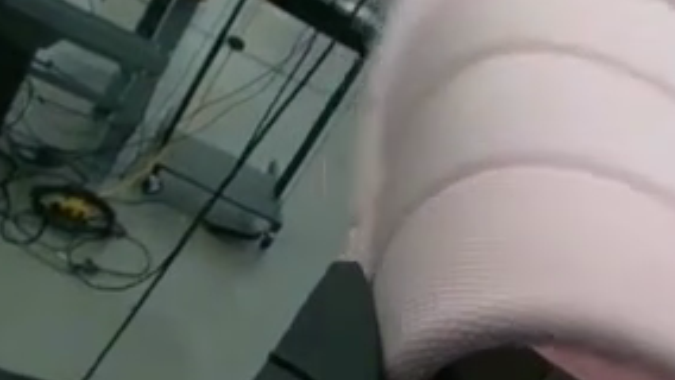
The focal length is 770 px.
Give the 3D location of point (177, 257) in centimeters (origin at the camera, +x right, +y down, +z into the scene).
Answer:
(-56.5, 23.7, 270.3)

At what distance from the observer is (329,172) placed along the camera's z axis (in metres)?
4.104

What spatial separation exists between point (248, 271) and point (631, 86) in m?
2.828

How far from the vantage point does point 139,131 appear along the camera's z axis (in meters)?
3.003

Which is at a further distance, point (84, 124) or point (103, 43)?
point (84, 124)

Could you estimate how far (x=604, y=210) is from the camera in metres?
0.090

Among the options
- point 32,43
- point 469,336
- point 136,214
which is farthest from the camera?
point 136,214

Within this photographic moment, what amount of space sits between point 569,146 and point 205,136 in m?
3.405

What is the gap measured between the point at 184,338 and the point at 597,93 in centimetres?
234.7

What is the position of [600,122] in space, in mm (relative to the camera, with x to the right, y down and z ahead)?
(35, -9, 102)

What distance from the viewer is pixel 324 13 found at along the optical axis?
2600mm

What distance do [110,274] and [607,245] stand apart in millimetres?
2442

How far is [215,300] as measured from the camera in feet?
8.589

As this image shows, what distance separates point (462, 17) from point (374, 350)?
6.2cm

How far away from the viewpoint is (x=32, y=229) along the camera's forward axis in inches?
92.79

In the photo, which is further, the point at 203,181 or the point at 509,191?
the point at 203,181

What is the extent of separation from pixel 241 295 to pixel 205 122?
1.056 m

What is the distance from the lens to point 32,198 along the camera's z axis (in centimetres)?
249.5

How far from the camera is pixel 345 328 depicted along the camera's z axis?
0.278ft

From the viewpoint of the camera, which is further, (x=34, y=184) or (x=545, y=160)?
(x=34, y=184)

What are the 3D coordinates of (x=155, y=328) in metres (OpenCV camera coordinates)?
(-0.547, 0.416, 2.309)

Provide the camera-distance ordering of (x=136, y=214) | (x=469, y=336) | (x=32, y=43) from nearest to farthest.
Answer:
(x=469, y=336), (x=32, y=43), (x=136, y=214)

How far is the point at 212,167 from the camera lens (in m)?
3.230
